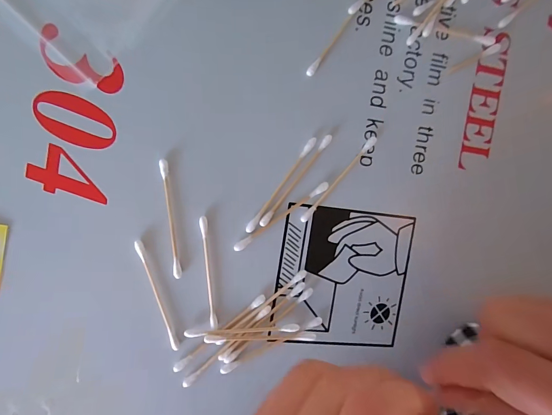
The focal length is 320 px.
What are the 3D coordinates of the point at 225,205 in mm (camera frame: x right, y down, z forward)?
(-32, -1, 198)

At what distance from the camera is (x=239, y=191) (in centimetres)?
19.8

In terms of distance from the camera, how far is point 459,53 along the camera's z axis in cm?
21.2

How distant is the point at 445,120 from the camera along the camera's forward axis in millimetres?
214

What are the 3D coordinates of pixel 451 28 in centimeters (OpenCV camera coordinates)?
(11.7, -12.0, 21.1)

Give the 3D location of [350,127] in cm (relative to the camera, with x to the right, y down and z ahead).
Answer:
(4.8, -5.2, 20.4)

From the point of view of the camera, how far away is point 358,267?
8.37 inches

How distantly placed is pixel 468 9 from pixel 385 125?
97 mm

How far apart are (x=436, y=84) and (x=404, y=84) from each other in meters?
0.023

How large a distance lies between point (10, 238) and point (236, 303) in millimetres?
135

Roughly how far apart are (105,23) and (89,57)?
21 mm

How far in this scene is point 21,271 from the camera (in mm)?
182

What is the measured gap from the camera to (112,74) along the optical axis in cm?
18.2

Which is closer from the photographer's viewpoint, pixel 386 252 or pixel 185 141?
pixel 185 141

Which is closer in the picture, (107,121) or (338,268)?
(107,121)

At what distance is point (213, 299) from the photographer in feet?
0.653

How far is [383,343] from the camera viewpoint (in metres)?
0.221

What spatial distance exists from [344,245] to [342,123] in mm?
80

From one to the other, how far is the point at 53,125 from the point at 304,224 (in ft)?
0.520

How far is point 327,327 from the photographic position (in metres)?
0.213
